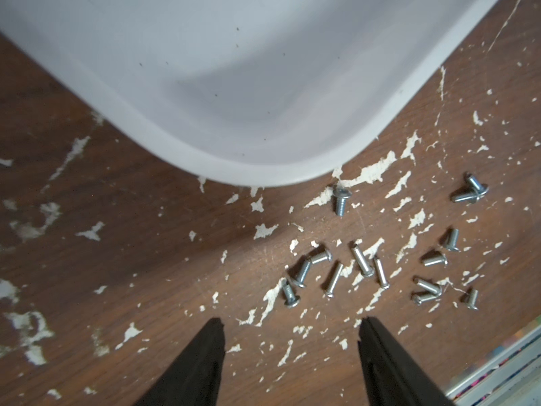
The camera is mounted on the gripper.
Distance from camera: which is greater, the spot at pixel (501, 290) or the spot at pixel (54, 253)? The spot at pixel (501, 290).
How much larger is the depth of the spot at pixel (323, 379) than that of the spot at pixel (23, 346)? About 4.7 cm.
What is the direct line distance between the spot at pixel (501, 290) and the spot at pixel (284, 180)? About 26.4 cm.
Where along the depth axis is the spot at pixel (76, 245), counting from the camera? About 11.8 cm.
